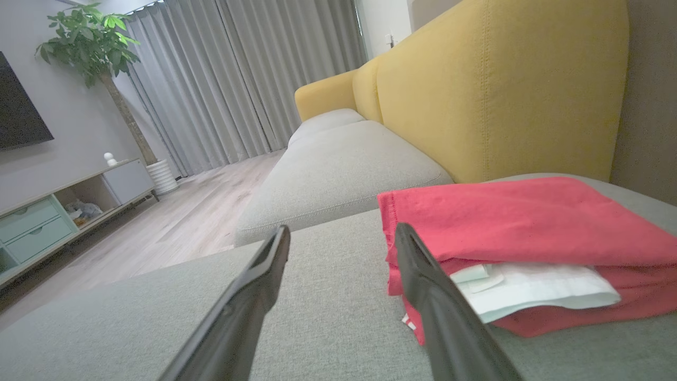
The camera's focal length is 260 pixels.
* **additional distance the spot at (94,24) beyond the yellow backrest located at (502,79):** 1.92 metres
* **additional distance the spot at (308,48) beyond the spot at (318,125):** 1.26 metres
* **additional distance the spot at (169,64) beyond the spot at (400,298):** 2.95 metres
* **the spot at (65,202) distance to camera:** 2.10 metres
* **estimated depth of the spot at (418,329):** 0.19 metres
* **the spot at (65,202) to the yellow backrest located at (502,79) straight line:** 3.08 metres
* **estimated 3D distance, the spot at (169,64) to the spot at (400,298):** 4.14 metres
